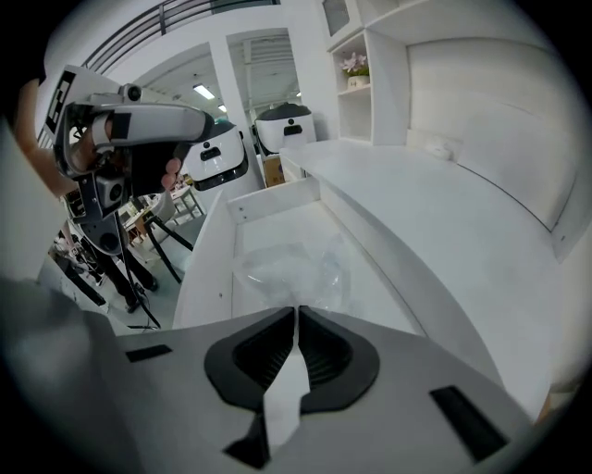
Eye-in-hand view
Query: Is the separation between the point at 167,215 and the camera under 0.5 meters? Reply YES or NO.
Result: NO
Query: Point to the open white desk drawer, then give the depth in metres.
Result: 200,278, 0.17 meters
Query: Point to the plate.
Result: Not in this picture
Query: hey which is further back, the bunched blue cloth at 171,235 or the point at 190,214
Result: No bunched blue cloth in view
